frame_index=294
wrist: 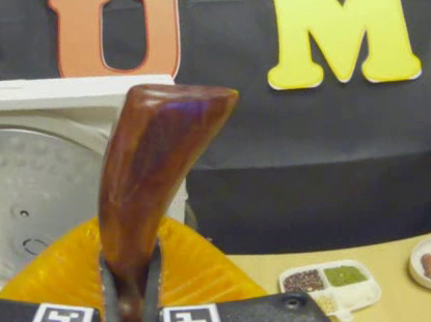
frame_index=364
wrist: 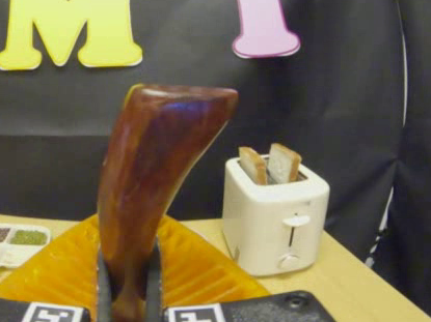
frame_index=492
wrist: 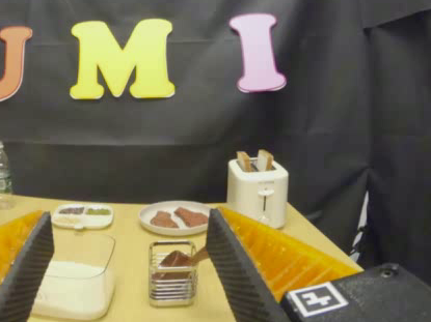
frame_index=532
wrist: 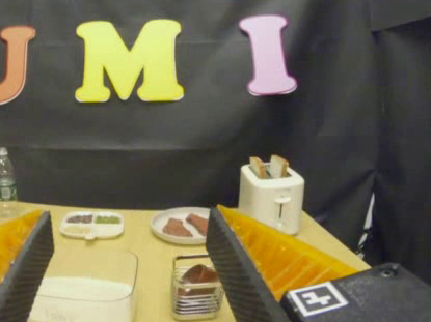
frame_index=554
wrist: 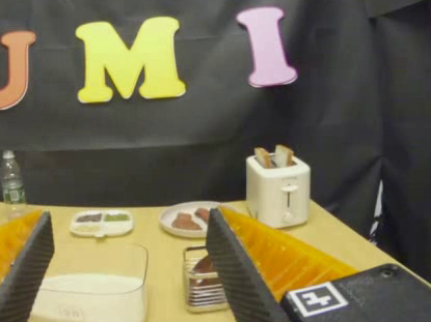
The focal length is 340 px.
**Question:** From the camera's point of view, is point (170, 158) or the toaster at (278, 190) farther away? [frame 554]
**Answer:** Of the toaster at (278, 190) and point (170, 158), the more distant from the viewpoint is point (170, 158).

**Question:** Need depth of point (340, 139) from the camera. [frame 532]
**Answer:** Along the camera's viewing axis, point (340, 139) is 117.2 centimeters out.

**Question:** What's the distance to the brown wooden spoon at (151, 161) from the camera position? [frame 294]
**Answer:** Along the camera's viewing axis, the brown wooden spoon at (151, 161) is 8.6 centimeters out.

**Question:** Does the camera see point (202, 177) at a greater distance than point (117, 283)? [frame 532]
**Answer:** yes

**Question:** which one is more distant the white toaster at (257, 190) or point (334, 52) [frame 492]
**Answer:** Of the two, the white toaster at (257, 190) and point (334, 52), the farther is point (334, 52).

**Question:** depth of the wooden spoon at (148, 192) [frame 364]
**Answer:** The range from the camera to the wooden spoon at (148, 192) is 9.1 centimeters.

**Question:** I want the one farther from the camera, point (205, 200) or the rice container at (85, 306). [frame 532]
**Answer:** In terms of distance to the camera, between point (205, 200) and the rice container at (85, 306) the larger belongs to point (205, 200).

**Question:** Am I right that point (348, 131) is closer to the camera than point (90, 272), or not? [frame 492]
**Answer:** no

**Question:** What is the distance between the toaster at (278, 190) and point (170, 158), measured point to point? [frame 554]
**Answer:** The direct distance between the toaster at (278, 190) and point (170, 158) works out to 44.4 centimeters.

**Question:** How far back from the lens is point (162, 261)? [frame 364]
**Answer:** The photo places point (162, 261) at a depth of 11.2 centimeters.

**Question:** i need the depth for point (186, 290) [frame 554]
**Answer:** The range from the camera to point (186, 290) is 51.4 centimeters.

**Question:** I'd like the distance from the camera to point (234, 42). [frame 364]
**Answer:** The depth of point (234, 42) is 73.7 centimeters.

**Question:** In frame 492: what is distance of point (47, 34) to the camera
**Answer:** Seen from the camera, point (47, 34) lies at a depth of 94.6 centimeters.

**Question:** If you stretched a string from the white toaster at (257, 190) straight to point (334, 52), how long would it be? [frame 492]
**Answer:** Measured in 3D, the distance from the white toaster at (257, 190) to point (334, 52) is 70.3 centimeters.

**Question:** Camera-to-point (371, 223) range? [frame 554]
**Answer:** The z-distance from the camera to point (371, 223) is 130.0 centimeters.

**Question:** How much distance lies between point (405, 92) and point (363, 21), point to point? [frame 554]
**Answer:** The distance of point (405, 92) from point (363, 21) is about 35.1 centimeters.

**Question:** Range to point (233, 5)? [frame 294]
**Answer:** Measured from the camera, point (233, 5) is 61.3 centimeters away.

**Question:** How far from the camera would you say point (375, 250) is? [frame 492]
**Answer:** The photo places point (375, 250) at a depth of 118.7 centimeters.

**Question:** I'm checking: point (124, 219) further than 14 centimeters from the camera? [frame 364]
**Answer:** no

